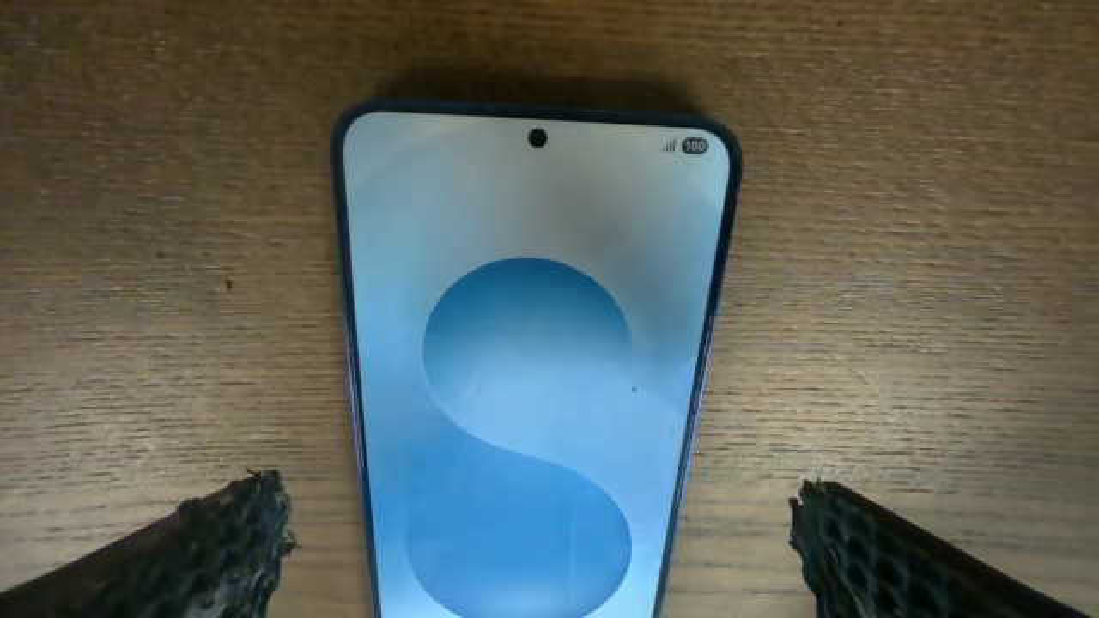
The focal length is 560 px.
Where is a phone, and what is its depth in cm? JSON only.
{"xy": [536, 220], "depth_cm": 10.7}
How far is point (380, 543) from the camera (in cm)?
13.7
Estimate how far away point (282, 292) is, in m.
0.12
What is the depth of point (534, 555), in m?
0.14
